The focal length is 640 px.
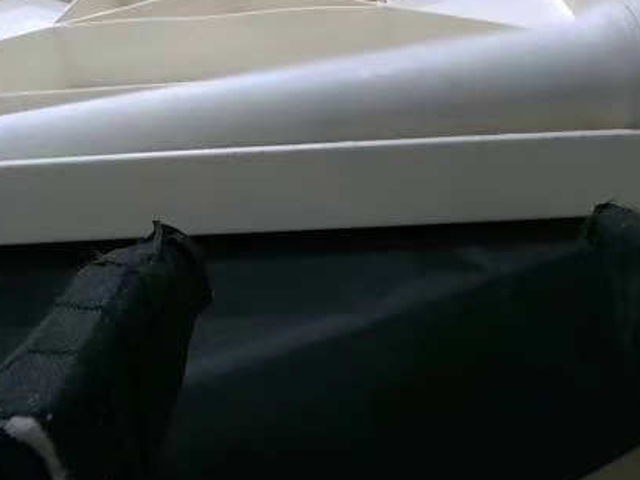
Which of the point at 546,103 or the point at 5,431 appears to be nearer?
the point at 5,431

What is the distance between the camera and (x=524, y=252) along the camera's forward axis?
184 mm

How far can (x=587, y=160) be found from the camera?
16.9cm

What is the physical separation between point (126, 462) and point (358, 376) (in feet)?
0.338

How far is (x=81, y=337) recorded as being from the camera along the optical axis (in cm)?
7.1

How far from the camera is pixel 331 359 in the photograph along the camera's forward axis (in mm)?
173

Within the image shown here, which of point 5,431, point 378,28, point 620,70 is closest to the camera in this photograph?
point 5,431

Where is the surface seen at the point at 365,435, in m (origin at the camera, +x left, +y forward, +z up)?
(-0.013, 0.177, -0.053)

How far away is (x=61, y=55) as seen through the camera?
0.286 meters

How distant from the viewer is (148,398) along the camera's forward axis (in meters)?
0.082

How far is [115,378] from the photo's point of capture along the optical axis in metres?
0.074

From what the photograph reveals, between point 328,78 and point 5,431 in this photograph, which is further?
point 328,78

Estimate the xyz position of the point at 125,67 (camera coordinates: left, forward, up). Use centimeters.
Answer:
(8.8, 28.7, 7.9)

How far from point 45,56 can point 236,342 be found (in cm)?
18.3

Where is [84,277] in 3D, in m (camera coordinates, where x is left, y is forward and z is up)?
(0.030, 0.082, -0.005)

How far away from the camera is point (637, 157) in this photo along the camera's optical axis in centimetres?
16.5

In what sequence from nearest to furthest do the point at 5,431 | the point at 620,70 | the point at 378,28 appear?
the point at 5,431, the point at 620,70, the point at 378,28

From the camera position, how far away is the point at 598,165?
17.0 centimetres

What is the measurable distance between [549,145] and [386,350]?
0.234ft

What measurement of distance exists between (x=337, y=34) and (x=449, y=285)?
0.144 m

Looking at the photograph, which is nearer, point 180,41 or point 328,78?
point 328,78

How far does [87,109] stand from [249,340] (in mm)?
89

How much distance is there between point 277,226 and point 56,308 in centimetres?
11.9
